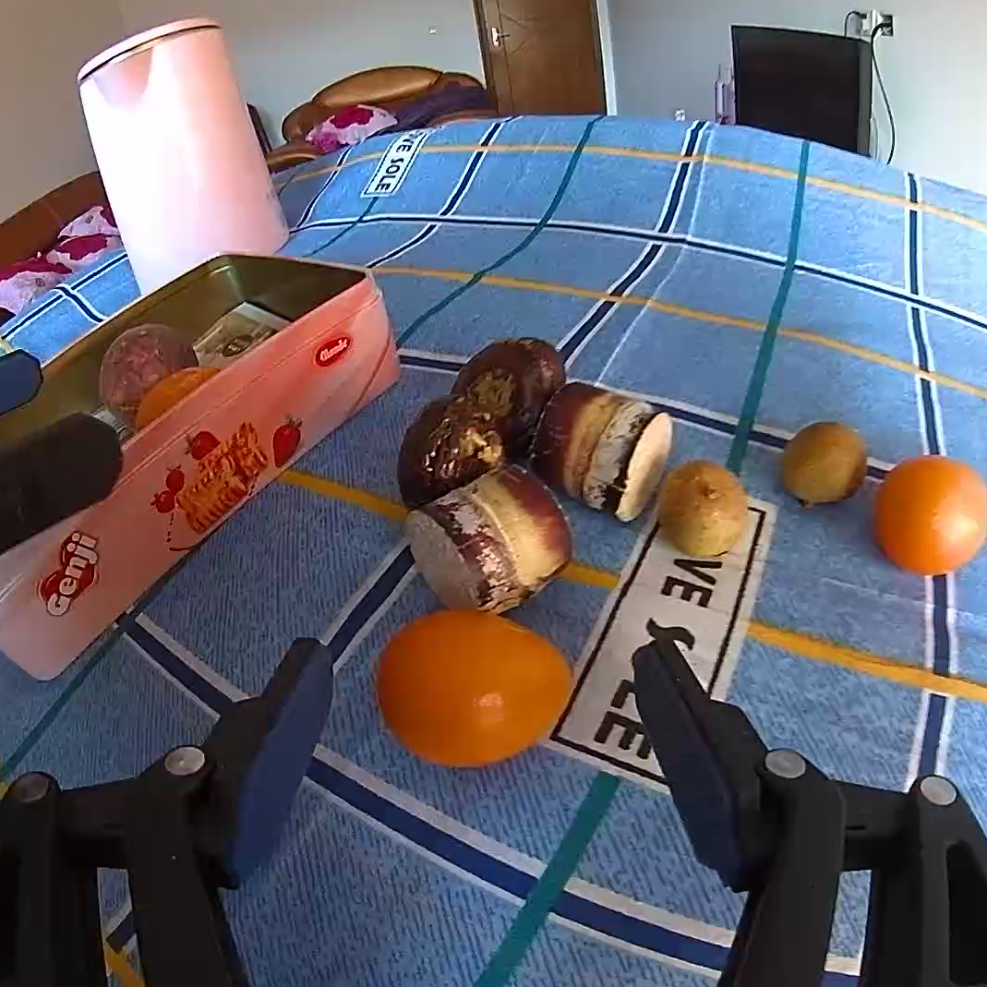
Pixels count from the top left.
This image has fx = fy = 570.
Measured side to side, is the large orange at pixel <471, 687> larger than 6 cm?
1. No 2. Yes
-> 1
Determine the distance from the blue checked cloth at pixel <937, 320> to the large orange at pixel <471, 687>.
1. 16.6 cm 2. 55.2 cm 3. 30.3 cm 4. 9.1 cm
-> 3
